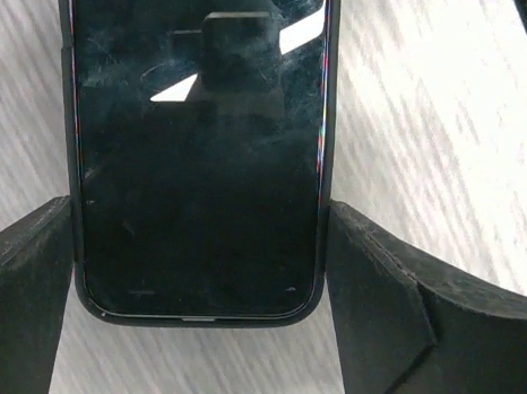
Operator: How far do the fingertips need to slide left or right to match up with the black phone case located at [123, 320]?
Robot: Left by 0.021 metres.
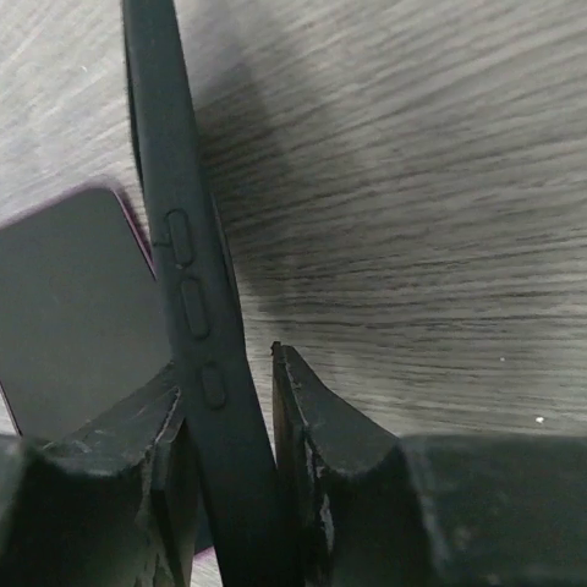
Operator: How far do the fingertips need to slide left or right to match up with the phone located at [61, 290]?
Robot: Left by 0.090 metres.
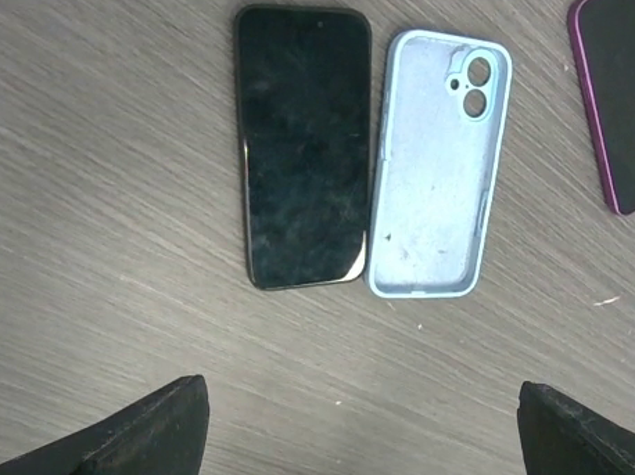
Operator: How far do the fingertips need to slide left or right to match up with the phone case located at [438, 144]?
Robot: Right by 0.044 metres.
